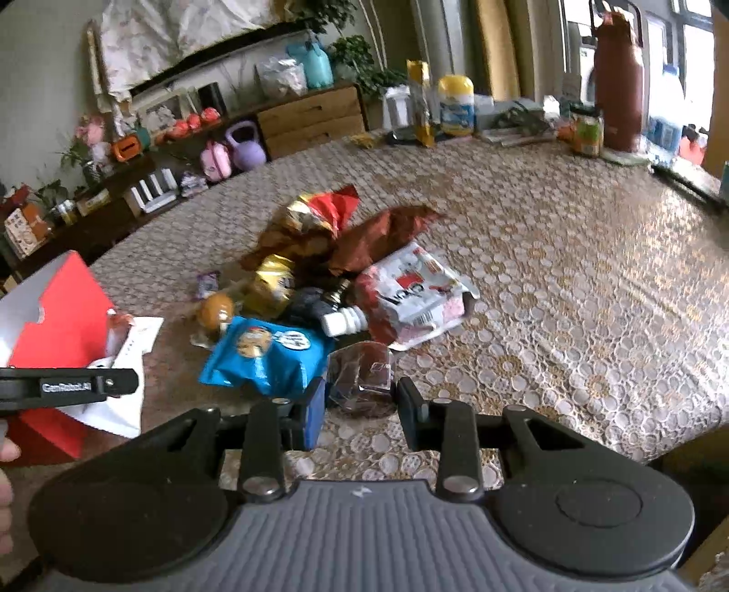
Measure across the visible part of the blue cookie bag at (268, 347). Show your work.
True size ≈ 4.9 cm
Endpoints: (260, 392), (273, 323)
Size in pixels = √((273 − 260)² + (392 − 323)²) = 70 px
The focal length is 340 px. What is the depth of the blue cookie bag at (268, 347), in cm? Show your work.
Depth = focal length × true size ÷ size in pixels = 340 × 4.9 ÷ 70 = 23.8 cm
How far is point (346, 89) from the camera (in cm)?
140.8
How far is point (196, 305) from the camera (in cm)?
31.8
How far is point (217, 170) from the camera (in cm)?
154.9
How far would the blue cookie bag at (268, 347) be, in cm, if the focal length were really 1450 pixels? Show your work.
Depth = focal length × true size ÷ size in pixels = 1450 × 4.9 ÷ 70 = 101.5 cm
